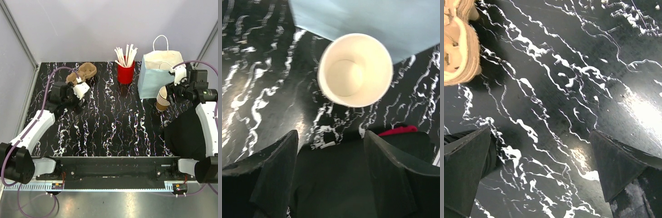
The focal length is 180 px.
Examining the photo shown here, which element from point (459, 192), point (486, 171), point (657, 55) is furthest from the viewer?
point (486, 171)

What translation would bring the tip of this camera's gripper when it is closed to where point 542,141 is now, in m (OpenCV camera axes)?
(-0.006, 0.035, 0.154)

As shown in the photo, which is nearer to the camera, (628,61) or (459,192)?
(459,192)

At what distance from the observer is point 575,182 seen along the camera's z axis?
0.29 meters

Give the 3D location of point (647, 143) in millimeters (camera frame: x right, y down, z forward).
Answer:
(137, 50, 265)

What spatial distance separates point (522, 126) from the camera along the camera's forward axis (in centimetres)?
31.2

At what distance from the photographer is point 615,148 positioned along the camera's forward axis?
10.3 centimetres

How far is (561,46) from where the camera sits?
29.8 cm

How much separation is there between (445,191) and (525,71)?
0.840ft

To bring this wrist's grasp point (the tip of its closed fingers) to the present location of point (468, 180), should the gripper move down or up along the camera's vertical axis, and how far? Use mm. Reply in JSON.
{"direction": "down", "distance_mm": 24}

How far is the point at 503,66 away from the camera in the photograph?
0.32 m

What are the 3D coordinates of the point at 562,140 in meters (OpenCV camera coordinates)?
(0.016, 0.052, 0.294)

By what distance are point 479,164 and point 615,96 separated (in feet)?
0.72

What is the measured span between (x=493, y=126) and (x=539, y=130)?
0.299 feet

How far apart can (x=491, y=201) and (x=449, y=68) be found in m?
0.26

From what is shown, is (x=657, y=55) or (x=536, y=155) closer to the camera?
(x=657, y=55)

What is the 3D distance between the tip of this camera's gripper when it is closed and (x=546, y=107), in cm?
15.5

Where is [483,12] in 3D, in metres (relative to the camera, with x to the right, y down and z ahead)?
(-0.136, -0.189, 0.337)

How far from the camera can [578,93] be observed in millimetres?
290

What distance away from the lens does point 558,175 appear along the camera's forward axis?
0.967ft

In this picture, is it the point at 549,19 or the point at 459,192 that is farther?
the point at 549,19

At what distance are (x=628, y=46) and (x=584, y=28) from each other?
7.4 cm

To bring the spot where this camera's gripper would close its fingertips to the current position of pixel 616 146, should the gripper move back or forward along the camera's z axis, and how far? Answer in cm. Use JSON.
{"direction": "back", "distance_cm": 4.4}

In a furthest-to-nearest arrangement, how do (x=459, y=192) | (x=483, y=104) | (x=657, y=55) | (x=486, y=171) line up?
(x=483, y=104) → (x=486, y=171) → (x=657, y=55) → (x=459, y=192)

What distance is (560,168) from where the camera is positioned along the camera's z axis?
294mm

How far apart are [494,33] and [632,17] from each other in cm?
23.7

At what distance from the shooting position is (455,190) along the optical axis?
0.09 meters
